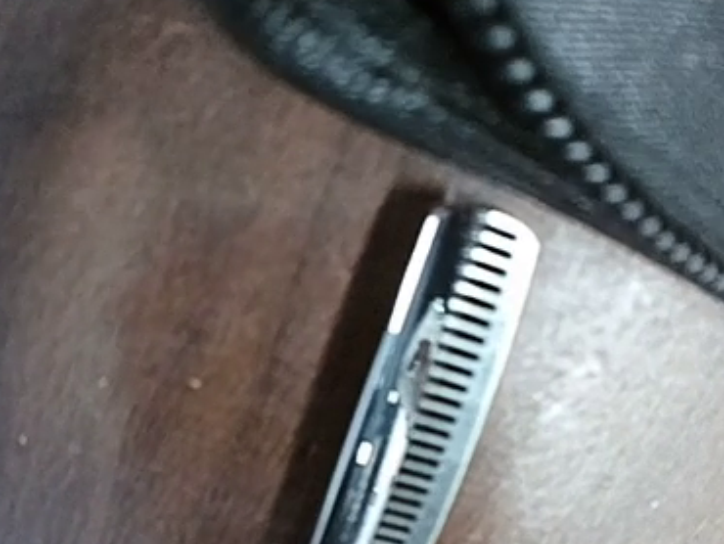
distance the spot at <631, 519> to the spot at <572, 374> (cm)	2.4
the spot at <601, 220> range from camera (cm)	6.7
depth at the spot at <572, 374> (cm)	7.4
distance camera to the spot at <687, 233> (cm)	6.7
